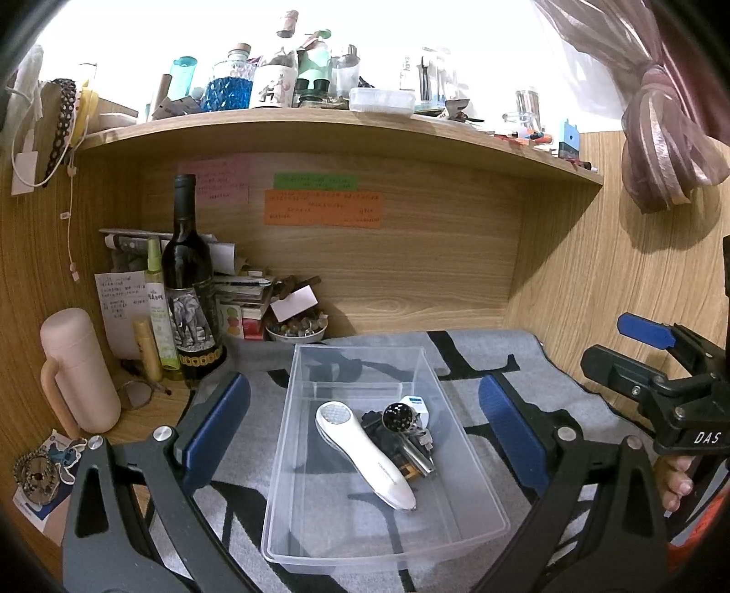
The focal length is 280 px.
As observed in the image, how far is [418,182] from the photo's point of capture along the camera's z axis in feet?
1.57

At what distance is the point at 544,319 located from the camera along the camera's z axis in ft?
1.56

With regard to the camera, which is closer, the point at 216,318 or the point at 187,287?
the point at 187,287

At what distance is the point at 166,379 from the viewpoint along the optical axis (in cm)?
33.9

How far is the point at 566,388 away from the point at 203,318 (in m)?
0.56

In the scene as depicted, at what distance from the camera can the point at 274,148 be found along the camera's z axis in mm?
380

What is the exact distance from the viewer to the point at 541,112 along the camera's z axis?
1.290 feet

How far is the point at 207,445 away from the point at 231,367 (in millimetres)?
333

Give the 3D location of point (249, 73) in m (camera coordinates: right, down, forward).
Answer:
(-0.136, -0.261, 0.232)

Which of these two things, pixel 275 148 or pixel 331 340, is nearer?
pixel 275 148

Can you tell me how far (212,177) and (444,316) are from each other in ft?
1.75

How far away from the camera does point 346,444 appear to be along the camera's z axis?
0.813 ft

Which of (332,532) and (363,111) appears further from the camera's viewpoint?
(363,111)

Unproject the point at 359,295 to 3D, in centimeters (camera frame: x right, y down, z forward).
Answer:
(-1.1, 0.1, 53.6)

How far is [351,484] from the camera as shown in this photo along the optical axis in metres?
0.23

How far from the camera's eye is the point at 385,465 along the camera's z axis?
0.23 m

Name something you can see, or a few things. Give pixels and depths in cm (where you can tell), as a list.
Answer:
- cluttered shelf (320, 123): 24.1 cm
- pink mug (75, 370)
- clear plastic bin (475, 475)
- dark wine bottle (190, 292): 28.5 cm
- black round-headed gadget (398, 418): 27.0 cm

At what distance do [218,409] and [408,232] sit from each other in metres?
0.48
